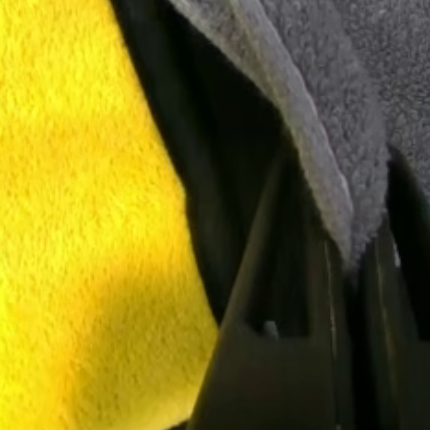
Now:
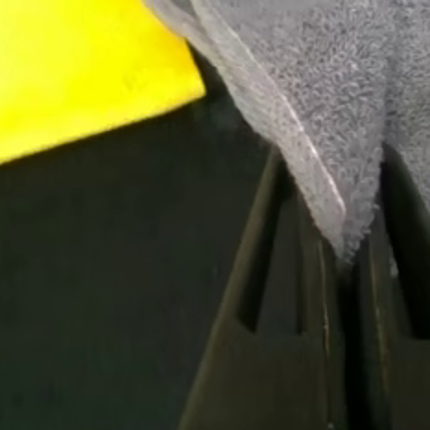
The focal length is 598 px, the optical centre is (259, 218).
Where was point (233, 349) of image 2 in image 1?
on the gripper
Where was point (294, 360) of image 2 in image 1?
on the gripper
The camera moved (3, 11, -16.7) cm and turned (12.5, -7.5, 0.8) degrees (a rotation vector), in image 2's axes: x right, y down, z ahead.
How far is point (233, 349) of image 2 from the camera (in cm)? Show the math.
Same point in image 1: it moves with the camera, so can't triangulate
Estimated depth ≈ 8.0 cm
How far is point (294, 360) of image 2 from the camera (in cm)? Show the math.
Same point in image 1: it moves with the camera, so can't triangulate
Estimated depth ≈ 7.9 cm
